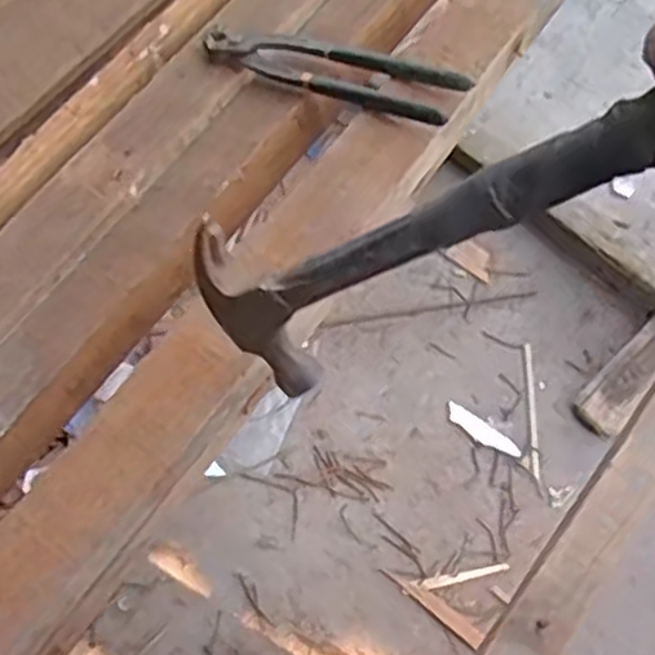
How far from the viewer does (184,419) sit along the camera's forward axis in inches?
21.59

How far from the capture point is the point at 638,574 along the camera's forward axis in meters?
1.370

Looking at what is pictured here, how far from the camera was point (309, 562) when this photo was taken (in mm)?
1341

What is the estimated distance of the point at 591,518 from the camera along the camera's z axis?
1.859 ft

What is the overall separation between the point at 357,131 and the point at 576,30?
55.08 inches

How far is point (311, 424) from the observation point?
1.439m

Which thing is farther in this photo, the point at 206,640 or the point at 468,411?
the point at 468,411

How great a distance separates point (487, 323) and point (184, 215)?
0.987m

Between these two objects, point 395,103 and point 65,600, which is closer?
point 65,600

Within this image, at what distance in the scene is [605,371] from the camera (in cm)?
146.7

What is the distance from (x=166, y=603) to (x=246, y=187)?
33.14 inches

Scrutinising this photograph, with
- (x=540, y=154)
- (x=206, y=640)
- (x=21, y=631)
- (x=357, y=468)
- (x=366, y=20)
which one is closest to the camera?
(x=540, y=154)

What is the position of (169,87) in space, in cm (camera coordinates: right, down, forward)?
(-12.7, -19.4, 71.8)

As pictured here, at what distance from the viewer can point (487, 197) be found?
1.213ft

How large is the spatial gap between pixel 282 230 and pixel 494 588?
89.5cm

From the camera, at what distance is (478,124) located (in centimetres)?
163.8

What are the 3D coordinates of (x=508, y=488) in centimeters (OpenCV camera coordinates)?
(29.3, 26.2, 140.1)

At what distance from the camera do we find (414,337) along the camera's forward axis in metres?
1.526

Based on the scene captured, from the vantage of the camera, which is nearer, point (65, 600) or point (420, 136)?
point (65, 600)

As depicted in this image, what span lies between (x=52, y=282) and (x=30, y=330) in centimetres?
4.4

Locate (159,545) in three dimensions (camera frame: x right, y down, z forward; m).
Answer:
(-0.257, 0.334, 1.331)

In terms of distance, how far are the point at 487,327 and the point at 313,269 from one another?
1149 mm

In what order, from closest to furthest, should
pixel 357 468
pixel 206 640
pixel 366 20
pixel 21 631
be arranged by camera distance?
pixel 21 631
pixel 366 20
pixel 206 640
pixel 357 468
